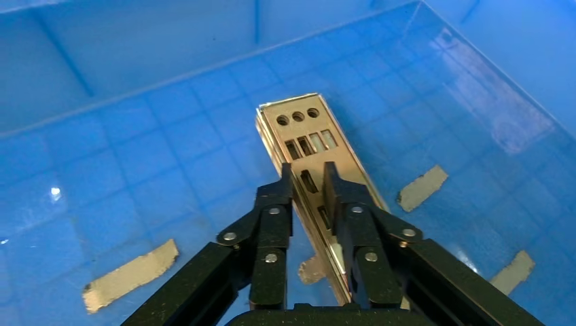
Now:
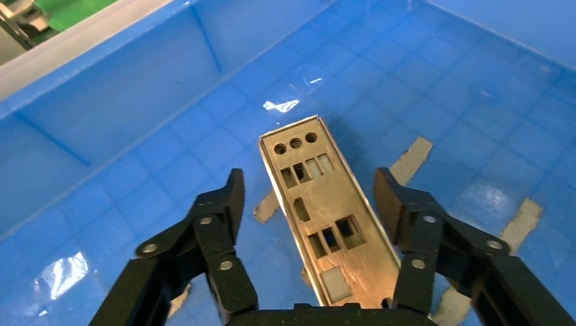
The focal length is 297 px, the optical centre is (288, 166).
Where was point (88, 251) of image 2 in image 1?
[68, 189]
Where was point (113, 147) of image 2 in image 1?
[123, 85]
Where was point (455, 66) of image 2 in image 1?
[481, 109]
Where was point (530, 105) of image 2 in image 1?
[540, 165]
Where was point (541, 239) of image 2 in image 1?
[529, 291]
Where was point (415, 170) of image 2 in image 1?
[426, 196]
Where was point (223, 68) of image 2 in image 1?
[259, 42]
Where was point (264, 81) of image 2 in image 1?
[298, 66]
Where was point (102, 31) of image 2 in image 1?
out of view
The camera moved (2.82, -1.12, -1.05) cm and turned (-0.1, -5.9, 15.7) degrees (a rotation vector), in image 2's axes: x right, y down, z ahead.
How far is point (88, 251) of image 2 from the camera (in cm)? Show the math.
Match in image 1: (68, 189)
Lens distortion: small
Without the rotation = (68, 189) rotated by (0.1, 5.9, -15.7) degrees = (125, 238)
Disparity in x = 125 - 88 = 37 px
Pixels from centre = 125 - 288 = -163 px
Depth = (focal length · move right - pixels from centre · move ahead) / disparity = (297 · 2.82 - (-163) · (-1.05)) / 37 = (837.54 - 171.15) / 37 = 666.39 / 37 = 18.0 cm
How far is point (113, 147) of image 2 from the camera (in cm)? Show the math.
Match in image 1: (123, 85)
Lens distortion: small
Without the rotation = (123, 85) rotated by (0.1, 5.9, -15.7) degrees = (146, 130)
Disparity in x = 146 - 113 = 33 px
Pixels from centre = 146 - 288 = -142 px
Depth = (focal length · move right - pixels from centre · move ahead) / disparity = (297 · 2.82 - (-142) · (-1.05)) / 33 = (837.54 - 149.1) / 33 = 688.44 / 33 = 20.9 cm
